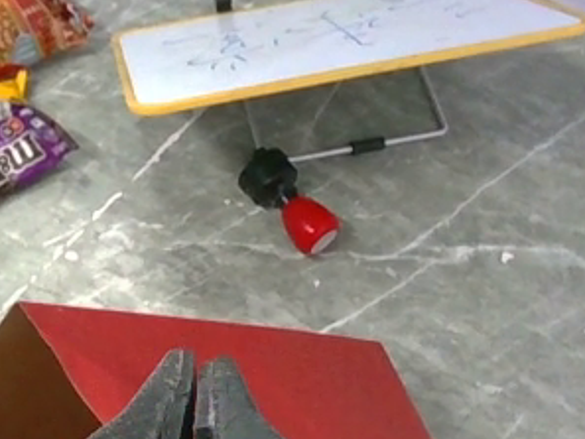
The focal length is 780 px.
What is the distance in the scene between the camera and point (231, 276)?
551 mm

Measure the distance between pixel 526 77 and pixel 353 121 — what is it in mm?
154

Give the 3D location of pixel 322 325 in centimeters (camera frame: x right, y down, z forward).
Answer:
(2.0, 7.4, 53.7)

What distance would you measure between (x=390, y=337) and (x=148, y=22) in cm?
34.3

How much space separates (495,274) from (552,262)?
0.044 meters

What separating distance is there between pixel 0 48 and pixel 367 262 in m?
0.330

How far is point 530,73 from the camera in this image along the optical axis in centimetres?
66.8

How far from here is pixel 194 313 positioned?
535 millimetres

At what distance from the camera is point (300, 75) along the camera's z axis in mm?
472

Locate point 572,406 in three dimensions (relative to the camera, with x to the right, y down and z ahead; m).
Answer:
(0.185, 0.125, 0.520)

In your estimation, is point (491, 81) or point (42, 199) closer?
point (42, 199)

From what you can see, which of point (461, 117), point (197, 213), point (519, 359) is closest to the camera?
point (519, 359)

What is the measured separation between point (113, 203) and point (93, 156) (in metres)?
0.047

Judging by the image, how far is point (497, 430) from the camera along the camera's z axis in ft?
1.666

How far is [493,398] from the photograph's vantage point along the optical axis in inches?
20.44

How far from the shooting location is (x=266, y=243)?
0.568 metres

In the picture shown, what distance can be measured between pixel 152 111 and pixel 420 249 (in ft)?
0.750

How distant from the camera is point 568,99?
65.6cm

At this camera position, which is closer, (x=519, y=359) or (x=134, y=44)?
(x=519, y=359)

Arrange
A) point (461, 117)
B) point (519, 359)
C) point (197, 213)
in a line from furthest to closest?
point (461, 117) → point (197, 213) → point (519, 359)

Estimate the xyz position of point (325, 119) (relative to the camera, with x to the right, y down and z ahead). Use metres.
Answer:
(0.025, -0.079, 0.629)

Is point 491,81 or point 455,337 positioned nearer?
point 455,337

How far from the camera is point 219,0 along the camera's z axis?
646 millimetres
